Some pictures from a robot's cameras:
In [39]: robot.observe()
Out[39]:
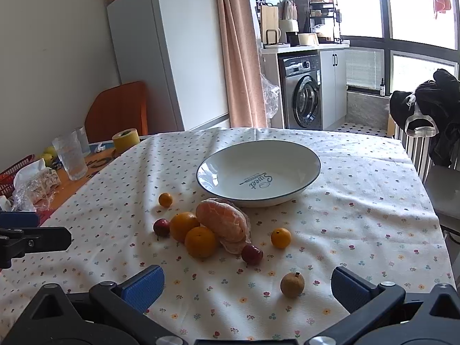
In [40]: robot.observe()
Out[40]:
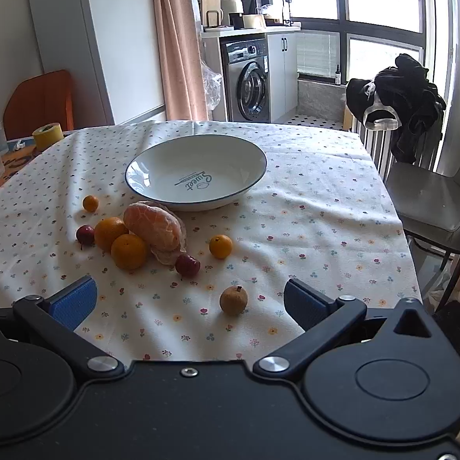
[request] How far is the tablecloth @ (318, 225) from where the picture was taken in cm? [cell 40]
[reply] 33.5 cm.
